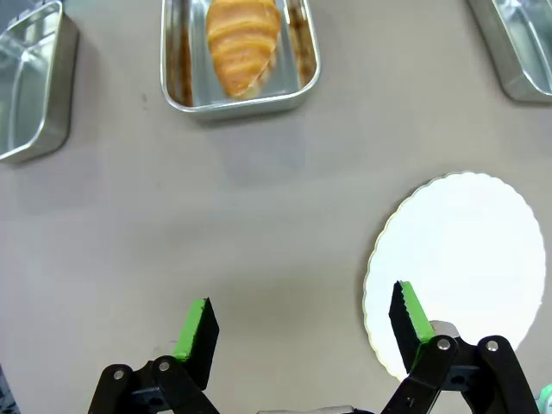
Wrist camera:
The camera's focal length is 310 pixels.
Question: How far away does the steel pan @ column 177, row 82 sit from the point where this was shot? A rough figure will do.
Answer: Somewhere near 25 centimetres.

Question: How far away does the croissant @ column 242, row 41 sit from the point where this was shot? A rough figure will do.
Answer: Somewhere near 22 centimetres.

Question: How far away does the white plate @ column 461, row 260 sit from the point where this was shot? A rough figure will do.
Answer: Somewhere near 26 centimetres.

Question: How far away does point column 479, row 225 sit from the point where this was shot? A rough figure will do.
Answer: Somewhere near 26 centimetres.

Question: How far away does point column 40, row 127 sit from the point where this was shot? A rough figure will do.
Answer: Somewhere near 22 centimetres.

